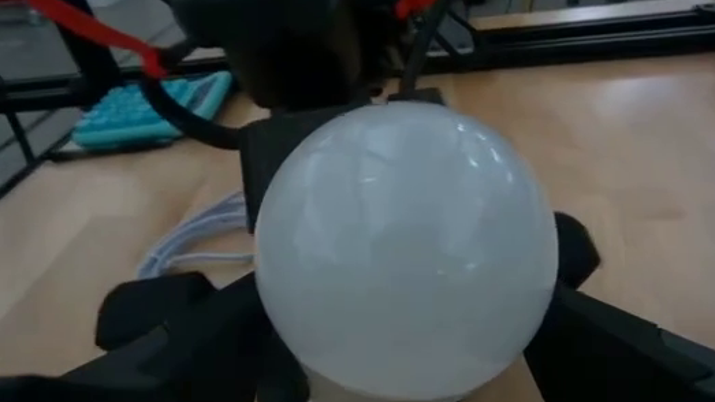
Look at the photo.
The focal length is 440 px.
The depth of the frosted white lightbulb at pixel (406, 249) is 6.8 centimeters.
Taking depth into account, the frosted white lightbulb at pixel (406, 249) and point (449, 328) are 1.4 centimeters apart.
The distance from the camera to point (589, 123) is 37.3 centimeters.
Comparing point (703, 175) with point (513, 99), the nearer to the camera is point (703, 175).
